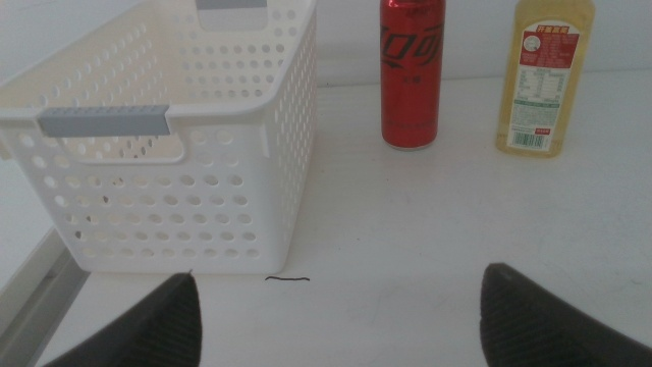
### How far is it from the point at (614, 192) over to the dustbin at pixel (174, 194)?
0.351 metres

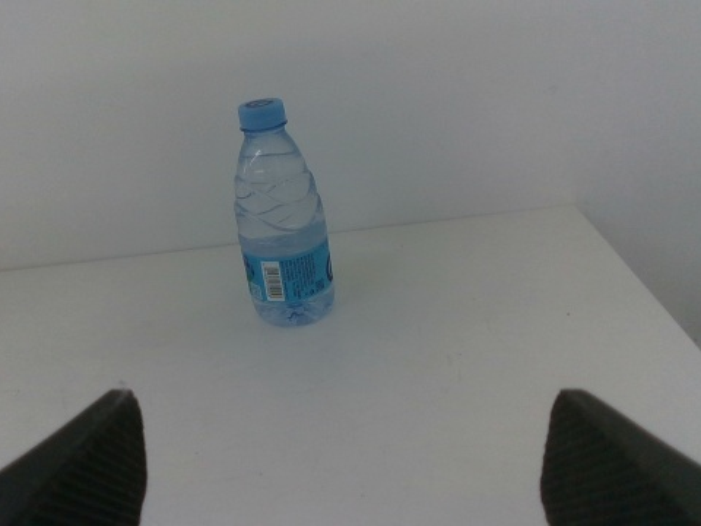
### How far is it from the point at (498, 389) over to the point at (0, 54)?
0.500 metres

